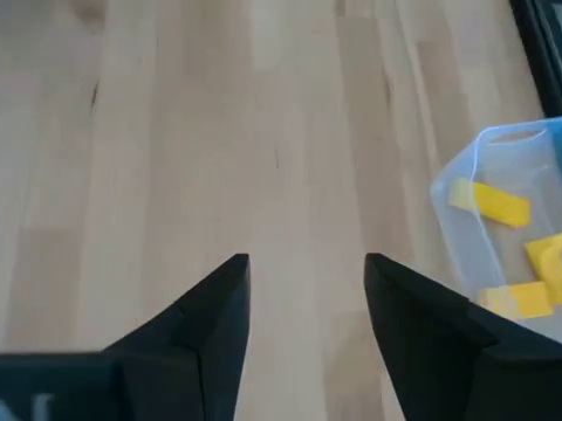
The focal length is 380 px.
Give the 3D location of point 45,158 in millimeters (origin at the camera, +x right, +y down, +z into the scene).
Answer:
(-194, -43, 307)

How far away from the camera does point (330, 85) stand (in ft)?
1.275

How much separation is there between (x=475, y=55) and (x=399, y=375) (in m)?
0.464

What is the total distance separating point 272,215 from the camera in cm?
33.5

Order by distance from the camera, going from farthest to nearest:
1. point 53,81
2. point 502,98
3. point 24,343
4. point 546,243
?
point 502,98 → point 546,243 → point 53,81 → point 24,343

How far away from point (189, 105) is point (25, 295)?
0.204 meters

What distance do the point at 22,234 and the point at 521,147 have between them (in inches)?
17.60

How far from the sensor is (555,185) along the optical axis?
16.09 inches

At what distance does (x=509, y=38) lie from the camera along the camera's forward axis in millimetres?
464

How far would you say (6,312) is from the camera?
0.270m

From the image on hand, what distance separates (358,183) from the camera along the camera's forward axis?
362mm

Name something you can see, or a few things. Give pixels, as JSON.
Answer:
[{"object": "clear bin", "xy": [555, 222]}]

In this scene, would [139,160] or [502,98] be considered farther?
[502,98]

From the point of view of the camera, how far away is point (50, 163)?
0.307 meters

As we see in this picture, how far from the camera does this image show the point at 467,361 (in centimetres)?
6.1

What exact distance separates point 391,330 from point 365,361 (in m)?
0.250

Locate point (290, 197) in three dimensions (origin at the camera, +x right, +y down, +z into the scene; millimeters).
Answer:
(9, -12, 343)

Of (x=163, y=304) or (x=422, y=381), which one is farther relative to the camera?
(x=163, y=304)
